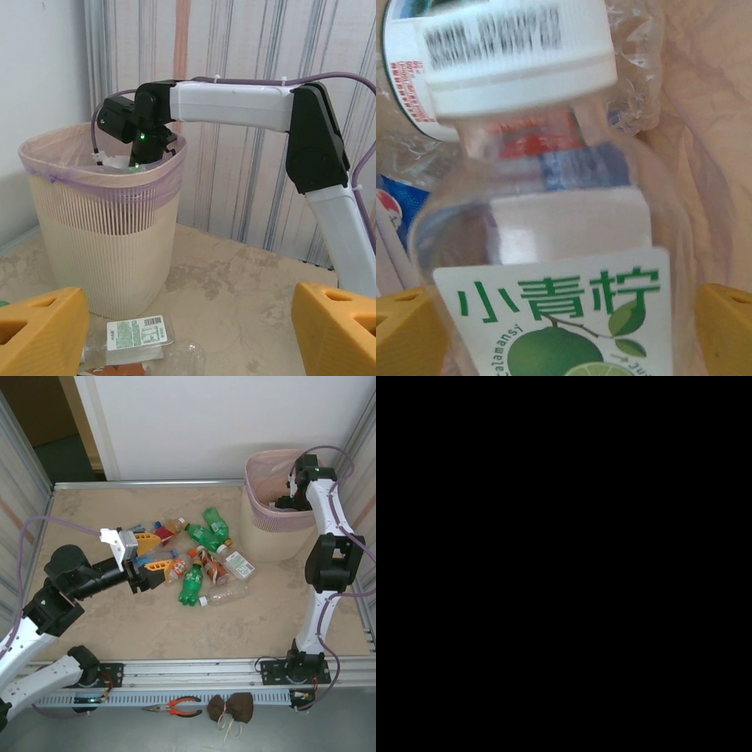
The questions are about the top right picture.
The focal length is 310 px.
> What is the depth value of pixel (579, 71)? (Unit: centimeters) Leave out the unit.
6
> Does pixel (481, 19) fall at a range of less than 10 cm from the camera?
Yes
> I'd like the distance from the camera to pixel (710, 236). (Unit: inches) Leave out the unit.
9
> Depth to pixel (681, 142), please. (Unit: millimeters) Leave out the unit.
219
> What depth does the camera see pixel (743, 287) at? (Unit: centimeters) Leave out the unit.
24
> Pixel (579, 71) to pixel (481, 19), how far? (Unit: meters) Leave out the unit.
0.02
